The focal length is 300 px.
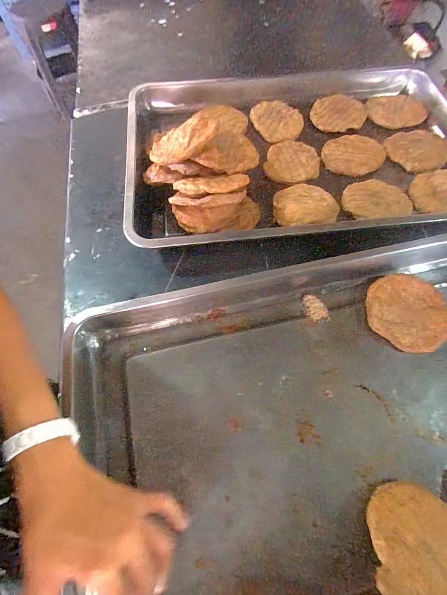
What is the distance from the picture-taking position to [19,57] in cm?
197.6

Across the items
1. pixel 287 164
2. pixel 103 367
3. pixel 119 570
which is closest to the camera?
pixel 119 570

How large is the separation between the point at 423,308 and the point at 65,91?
2.28 metres

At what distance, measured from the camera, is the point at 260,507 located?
314 millimetres

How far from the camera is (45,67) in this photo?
1801 millimetres

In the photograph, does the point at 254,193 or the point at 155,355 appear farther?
the point at 254,193

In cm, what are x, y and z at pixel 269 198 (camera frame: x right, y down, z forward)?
(7.6, -16.3, 49.9)

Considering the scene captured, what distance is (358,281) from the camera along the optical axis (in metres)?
0.42

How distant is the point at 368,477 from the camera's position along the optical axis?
0.33m

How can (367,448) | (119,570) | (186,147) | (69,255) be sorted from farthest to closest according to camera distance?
(69,255)
(186,147)
(367,448)
(119,570)

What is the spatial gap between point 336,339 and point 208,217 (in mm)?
248

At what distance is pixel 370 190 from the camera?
0.49 m

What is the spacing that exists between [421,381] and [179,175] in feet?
1.42

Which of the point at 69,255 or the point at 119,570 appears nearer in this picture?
the point at 119,570

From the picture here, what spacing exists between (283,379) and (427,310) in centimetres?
20.9

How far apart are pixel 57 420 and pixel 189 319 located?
0.19 metres

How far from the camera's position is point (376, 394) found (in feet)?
1.21

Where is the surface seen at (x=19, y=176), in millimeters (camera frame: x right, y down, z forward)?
(-1347, -800, 2009)

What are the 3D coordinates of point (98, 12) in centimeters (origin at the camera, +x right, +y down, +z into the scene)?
(-34.7, -79.2, 84.3)

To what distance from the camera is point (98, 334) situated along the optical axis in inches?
14.99

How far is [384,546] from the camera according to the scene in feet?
0.92

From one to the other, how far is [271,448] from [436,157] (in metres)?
0.57

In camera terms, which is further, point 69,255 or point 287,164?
point 287,164
